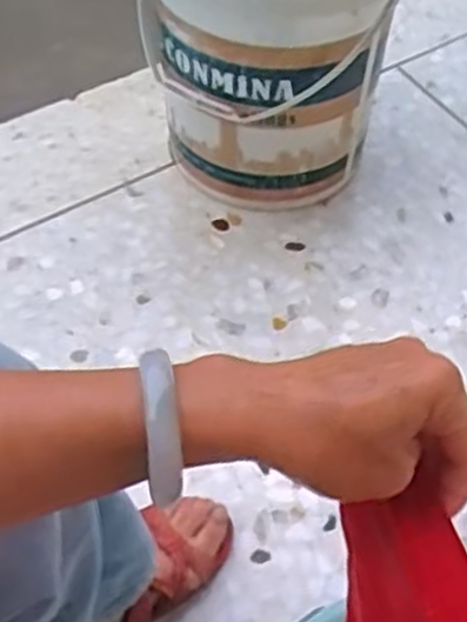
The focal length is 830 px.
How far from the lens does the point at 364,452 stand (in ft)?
1.08

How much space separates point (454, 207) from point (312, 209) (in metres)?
0.19

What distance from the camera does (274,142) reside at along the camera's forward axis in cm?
96.4

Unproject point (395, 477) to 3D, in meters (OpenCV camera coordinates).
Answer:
(0.066, 0.067, 0.340)

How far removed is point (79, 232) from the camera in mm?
1062

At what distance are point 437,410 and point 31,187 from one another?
2.841 feet

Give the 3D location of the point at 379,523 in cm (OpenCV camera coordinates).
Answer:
(7.0, 10.1, 40.1)

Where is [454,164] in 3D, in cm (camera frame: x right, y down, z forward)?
(31.2, -20.8, 114.0)

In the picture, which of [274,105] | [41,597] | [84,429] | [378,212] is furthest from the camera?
[378,212]

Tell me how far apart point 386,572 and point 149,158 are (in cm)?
82.2

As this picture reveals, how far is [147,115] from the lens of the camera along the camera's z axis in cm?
118.7

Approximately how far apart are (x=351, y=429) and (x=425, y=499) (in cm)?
8.1

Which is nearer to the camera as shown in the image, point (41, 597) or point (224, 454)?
point (224, 454)

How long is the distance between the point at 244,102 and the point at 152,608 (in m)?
0.53

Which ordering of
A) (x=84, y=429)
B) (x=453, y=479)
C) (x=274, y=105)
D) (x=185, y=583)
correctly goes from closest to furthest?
(x=84, y=429)
(x=453, y=479)
(x=185, y=583)
(x=274, y=105)

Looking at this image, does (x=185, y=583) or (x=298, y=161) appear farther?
(x=298, y=161)

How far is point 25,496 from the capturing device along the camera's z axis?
31.6 cm

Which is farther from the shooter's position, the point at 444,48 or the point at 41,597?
the point at 444,48

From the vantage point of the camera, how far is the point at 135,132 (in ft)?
3.82

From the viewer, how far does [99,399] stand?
31.8 centimetres

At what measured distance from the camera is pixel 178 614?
2.591ft

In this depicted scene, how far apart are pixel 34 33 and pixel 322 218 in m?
0.61

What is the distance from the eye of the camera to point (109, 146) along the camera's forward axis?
115.6 centimetres
